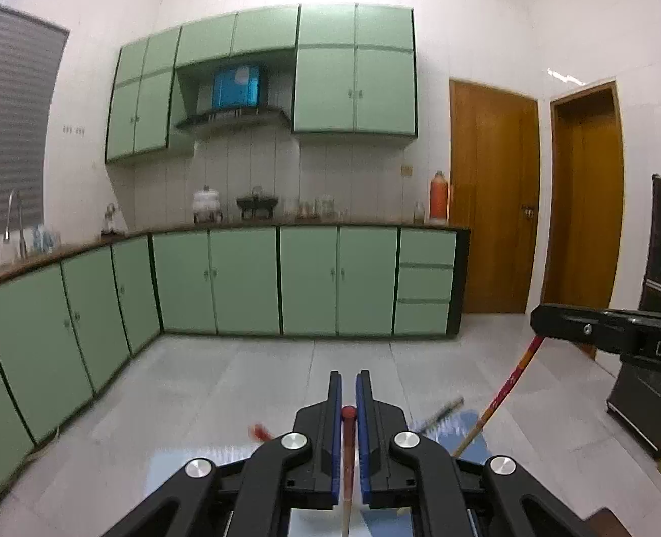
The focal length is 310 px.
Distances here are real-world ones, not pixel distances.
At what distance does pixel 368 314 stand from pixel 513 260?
1.481m

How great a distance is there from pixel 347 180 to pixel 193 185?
1259 mm

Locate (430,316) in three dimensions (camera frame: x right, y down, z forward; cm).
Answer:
(65.4, 30.8, 193.1)

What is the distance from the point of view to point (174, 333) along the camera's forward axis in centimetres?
206.7

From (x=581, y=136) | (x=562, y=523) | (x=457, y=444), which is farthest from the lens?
(x=581, y=136)

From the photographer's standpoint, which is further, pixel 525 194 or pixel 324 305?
pixel 525 194

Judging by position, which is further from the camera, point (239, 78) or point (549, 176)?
point (549, 176)

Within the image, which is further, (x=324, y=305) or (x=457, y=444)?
(x=324, y=305)

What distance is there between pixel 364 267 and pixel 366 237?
0.599 ft

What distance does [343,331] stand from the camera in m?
1.976

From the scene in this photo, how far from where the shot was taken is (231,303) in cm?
196.5

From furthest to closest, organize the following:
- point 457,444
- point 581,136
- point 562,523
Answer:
1. point 581,136
2. point 457,444
3. point 562,523

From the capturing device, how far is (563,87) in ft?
5.724

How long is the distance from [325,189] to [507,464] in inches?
92.58

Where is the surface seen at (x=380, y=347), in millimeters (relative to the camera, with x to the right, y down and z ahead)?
(316, 500, 1908)

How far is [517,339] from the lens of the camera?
1961 mm

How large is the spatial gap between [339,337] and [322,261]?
21.14 inches

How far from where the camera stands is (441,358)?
1.758 meters

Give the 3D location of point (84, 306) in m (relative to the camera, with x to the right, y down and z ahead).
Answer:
(-1.249, 0.150, 1.195)

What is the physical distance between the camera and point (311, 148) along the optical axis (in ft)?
7.394

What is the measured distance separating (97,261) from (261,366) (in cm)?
111.7

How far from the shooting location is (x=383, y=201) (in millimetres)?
2320

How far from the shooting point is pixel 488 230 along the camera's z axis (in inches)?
91.98
